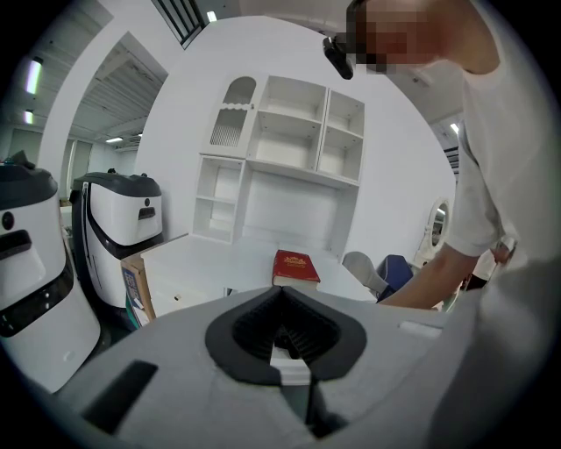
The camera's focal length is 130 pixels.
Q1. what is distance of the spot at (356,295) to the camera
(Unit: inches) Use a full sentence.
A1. Seen from the camera, the spot at (356,295) lies at a depth of 19.1 inches.

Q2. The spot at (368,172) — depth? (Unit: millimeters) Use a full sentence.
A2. Looking through the camera, the spot at (368,172) is about 961 millimeters away.

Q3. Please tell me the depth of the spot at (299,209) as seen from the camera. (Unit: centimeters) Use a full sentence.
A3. The spot at (299,209) lies at roughly 99.4 centimeters from the camera.

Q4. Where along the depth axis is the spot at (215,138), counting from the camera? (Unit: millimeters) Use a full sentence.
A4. Seen from the camera, the spot at (215,138) lies at a depth of 662 millimeters.

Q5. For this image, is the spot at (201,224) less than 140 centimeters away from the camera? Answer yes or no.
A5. Yes

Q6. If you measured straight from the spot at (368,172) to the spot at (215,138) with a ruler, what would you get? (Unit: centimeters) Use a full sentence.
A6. The vector from the spot at (368,172) to the spot at (215,138) has a length of 117.0 centimeters.

